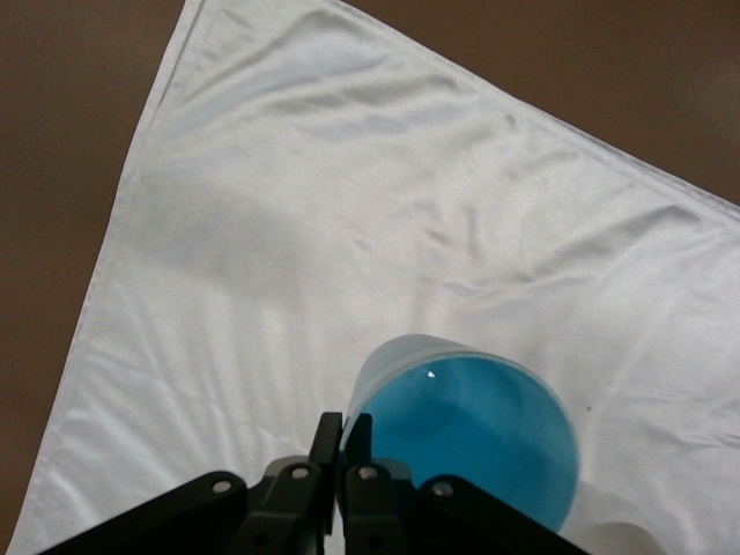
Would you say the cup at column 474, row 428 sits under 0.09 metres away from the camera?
nope

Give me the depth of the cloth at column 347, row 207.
around 0.361 metres

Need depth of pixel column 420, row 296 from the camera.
around 0.378 metres

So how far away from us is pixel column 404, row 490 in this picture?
around 0.118 metres

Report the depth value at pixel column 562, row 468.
around 0.162 metres

